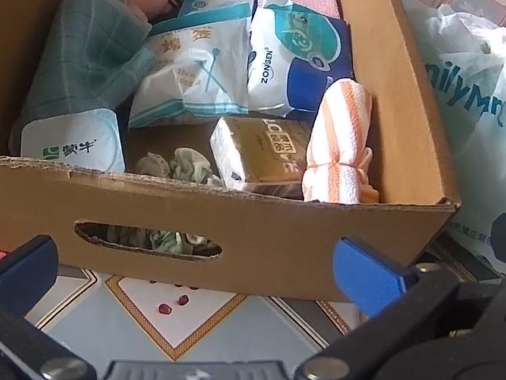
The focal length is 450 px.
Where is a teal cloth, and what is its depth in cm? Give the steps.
Position in the image: (94, 59)
Endpoints: (39, 61), (130, 95)
Apparent span = sqrt((130 - 39)^2 + (95 - 61)^2) = 97 px
Real span ≈ 7.8 cm
Distance from the camera = focal length * real span / apparent span = 450 * 7.8 / 97 = 36.2 cm
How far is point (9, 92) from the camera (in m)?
0.31
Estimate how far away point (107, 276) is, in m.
0.28
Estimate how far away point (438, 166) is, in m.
0.19
